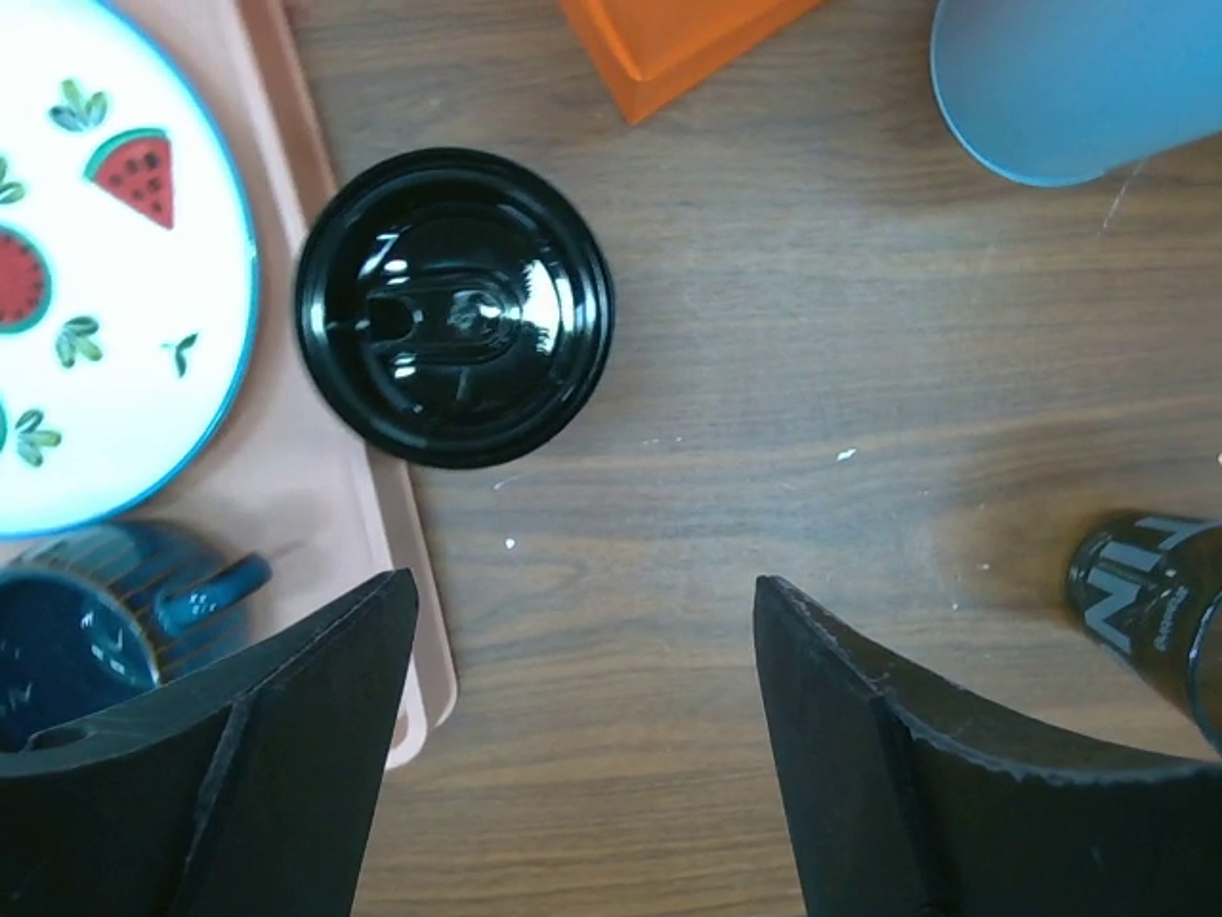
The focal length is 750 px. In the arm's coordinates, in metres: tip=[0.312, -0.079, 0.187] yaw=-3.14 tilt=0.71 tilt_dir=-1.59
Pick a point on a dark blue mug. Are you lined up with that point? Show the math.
Dark blue mug: pixel (77, 631)
Spot straight below the gripper: (590, 467)
Offset right in the picture ~ -0.178 m
Offset up in the picture ~ -0.049 m
Picture right, in the arm's axes = (cos(yaw), sin(yaw)) = (cos(-3.14), sin(-3.14)) = (-1.000, -0.002)
Picture up, in the arm's axes = (-sin(yaw), cos(yaw)) = (0.002, -1.000)
Move = offset right * picture right + offset up * picture up = -0.178 * (-1.000, -0.002) + (-0.049) * (0.002, -1.000) = (0.178, 0.049) m
New position = tip + move = (0.312, -0.079) + (0.178, 0.049) = (0.490, -0.030) m
Distance to move = sqrt(0.178**2 + 0.049**2) = 0.185 m
Lined up (within 0.02 m)? 0.185 >= 0.02, so no
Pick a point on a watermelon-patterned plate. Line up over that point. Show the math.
Watermelon-patterned plate: pixel (96, 287)
Spot straight below the gripper: (590, 467)
Offset right in the picture ~ -0.186 m
Offset up in the picture ~ 0.072 m
Picture right, in the arm's axes = (cos(yaw), sin(yaw)) = (cos(-3.14), sin(-3.14)) = (-1.000, -0.002)
Picture up, in the arm's axes = (-sin(yaw), cos(yaw)) = (0.002, -1.000)
Move = offset right * picture right + offset up * picture up = -0.186 * (-1.000, -0.002) + 0.072 * (0.002, -1.000) = (0.186, -0.072) m
New position = tip + move = (0.312, -0.079) + (0.186, -0.072) = (0.498, -0.151) m
Distance to move = sqrt(0.186**2 + (-0.072)**2) = 0.199 m
Lined up before the move (within 0.02 m)? 0.199 >= 0.02, so no
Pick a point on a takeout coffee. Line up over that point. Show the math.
Takeout coffee: pixel (455, 306)
Spot straight below the gripper: (590, 467)
Offset right in the picture ~ -0.041 m
Offset up in the picture ~ 0.062 m
Picture right, in the arm's axes = (cos(yaw), sin(yaw)) = (cos(-3.14), sin(-3.14)) = (-1.000, -0.002)
Picture up, in the arm's axes = (-sin(yaw), cos(yaw)) = (0.002, -1.000)
Move = offset right * picture right + offset up * picture up = -0.041 * (-1.000, -0.002) + 0.062 * (0.002, -1.000) = (0.041, -0.062) m
New position = tip + move = (0.312, -0.079) + (0.041, -0.062) = (0.353, -0.141) m
Distance to move = sqrt(0.041**2 + (-0.062)**2) = 0.074 m
Lined up before the move (within 0.02 m)? 0.074 >= 0.02, so no
